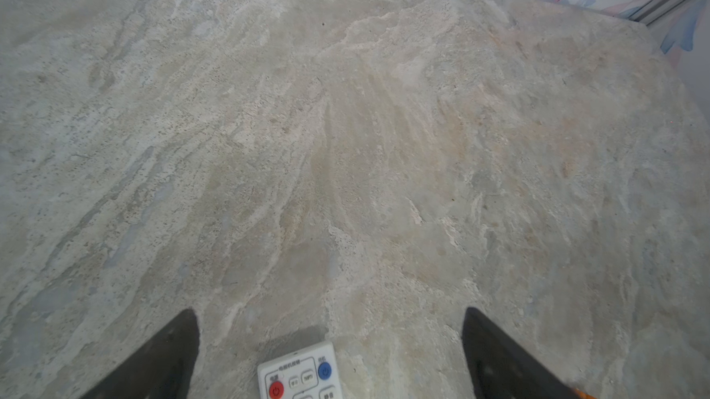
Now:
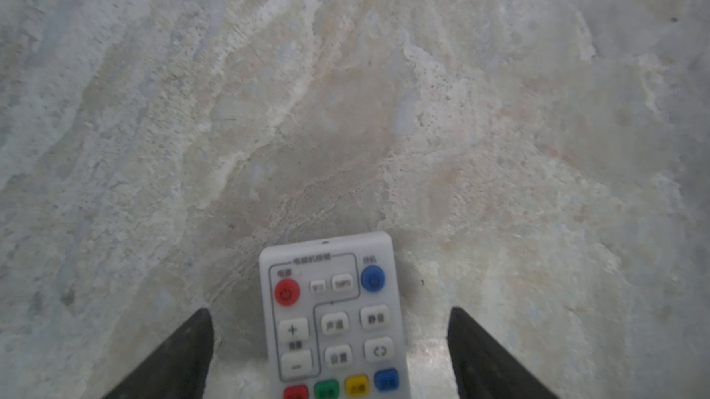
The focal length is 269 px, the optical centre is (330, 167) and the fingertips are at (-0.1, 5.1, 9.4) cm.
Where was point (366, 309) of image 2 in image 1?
[322, 391]
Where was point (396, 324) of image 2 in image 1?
[339, 397]
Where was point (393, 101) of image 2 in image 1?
[326, 259]
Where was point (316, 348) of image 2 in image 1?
out of view
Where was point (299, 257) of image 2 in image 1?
[281, 365]
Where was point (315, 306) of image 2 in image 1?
[293, 396]
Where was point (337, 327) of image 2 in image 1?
out of view
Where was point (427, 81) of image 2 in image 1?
[342, 245]
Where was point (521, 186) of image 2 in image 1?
[399, 297]
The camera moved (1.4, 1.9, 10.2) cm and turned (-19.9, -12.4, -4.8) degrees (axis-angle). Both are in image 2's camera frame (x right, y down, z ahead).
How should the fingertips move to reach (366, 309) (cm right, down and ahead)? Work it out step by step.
Match in image 1: (322, 391)
Lens distortion: small, but non-square pixels can throw off triangulation
Estimated depth ≈ 9.5 cm
Right of the camera ≈ 1.3 cm
Down from the camera ≈ 4.7 cm
From the fingertips = (right, down, depth) − fingertips = (1.3, 4.7, 9.5) − (-0.1, 5.1, 9.4) = (1.4, -0.4, 0.1) cm
Between the fingers? yes
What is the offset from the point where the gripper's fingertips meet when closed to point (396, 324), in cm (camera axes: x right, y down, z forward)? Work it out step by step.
Match in image 1: (339, 397)
Lens distortion: small, but non-square pixels can throw off triangulation
Estimated depth ≈ 9.6 cm
Right of the camera ≈ 2.4 cm
Down from the camera ≈ 5.2 cm
From the fingertips = (right, down, depth) − fingertips = (2.4, 5.2, 9.6) − (-0.1, 5.1, 9.4) = (2.5, 0.1, 0.2) cm
Between the fingers? maybe
